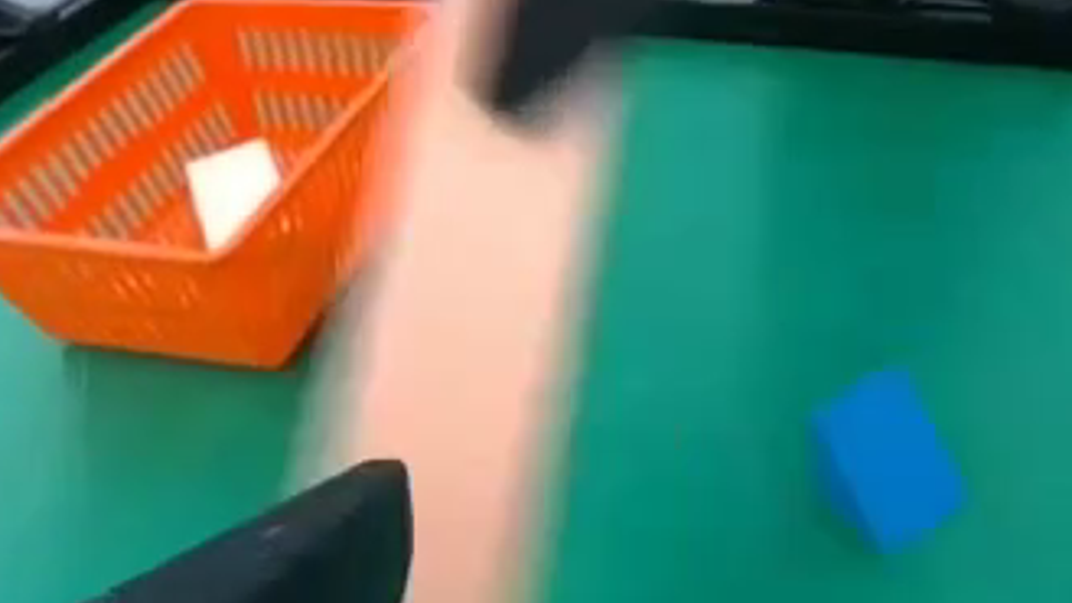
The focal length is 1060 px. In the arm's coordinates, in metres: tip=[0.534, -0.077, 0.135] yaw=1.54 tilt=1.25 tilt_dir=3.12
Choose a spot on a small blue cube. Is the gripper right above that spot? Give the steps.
Small blue cube: pixel (887, 461)
Going straight down, the gripper lands: below the image
Gap right in the image ≈ 0.036 m
Gap up in the image ≈ 0.113 m
Image right, in the arm's axes = (cos(yaw), sin(yaw)) = (cos(1.54), sin(1.54)) = (0.031, 1.000)
Image up, in the arm's axes = (-sin(yaw), cos(yaw)) = (-1.000, 0.031)
Move = gap right * image right + gap up * image up = 0.036 * (0.031, 1.000) + 0.113 * (-1.000, 0.031) = (-0.112, 0.040) m
Target = tip + move = (0.534, -0.077) + (-0.112, 0.040) = (0.422, -0.037) m
Distance to move = sqrt((-0.112)^2 + 0.040^2) = 0.119 m
Lined up (within 0.02 m)? 0.119 >= 0.02, so no
